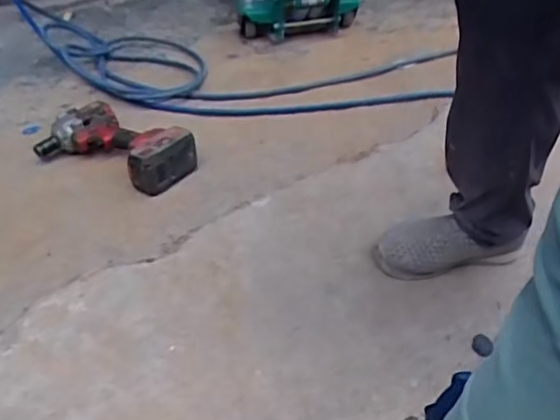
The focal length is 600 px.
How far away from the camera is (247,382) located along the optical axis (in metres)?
0.759

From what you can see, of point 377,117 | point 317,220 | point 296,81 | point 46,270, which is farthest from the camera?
point 296,81

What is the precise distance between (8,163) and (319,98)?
1.994 ft

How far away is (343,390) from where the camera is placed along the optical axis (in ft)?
2.520

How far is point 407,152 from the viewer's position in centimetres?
112.3

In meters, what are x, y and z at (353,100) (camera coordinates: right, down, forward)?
(0.154, -0.229, 1.253)

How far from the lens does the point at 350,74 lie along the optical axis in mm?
1338

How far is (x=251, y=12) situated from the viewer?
147.2 centimetres

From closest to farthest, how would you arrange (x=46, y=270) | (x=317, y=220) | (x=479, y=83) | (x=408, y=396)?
(x=479, y=83)
(x=408, y=396)
(x=46, y=270)
(x=317, y=220)

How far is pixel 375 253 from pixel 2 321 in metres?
0.521

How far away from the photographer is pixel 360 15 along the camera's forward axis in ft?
5.214

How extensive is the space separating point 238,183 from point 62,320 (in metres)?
0.397

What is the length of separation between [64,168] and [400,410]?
27.27 inches

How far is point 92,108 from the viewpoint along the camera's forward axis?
1097mm

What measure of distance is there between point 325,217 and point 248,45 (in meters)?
0.655

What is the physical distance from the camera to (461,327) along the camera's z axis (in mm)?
861

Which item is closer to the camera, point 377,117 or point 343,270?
point 343,270

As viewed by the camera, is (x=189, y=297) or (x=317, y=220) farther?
(x=317, y=220)

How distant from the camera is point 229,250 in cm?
91.5

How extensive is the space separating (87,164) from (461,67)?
26.36 inches

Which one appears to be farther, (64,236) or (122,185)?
(122,185)

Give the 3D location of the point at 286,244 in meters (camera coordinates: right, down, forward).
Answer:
(0.011, 0.054, 0.932)

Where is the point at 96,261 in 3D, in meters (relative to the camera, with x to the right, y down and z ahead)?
(-0.266, 0.075, 0.874)
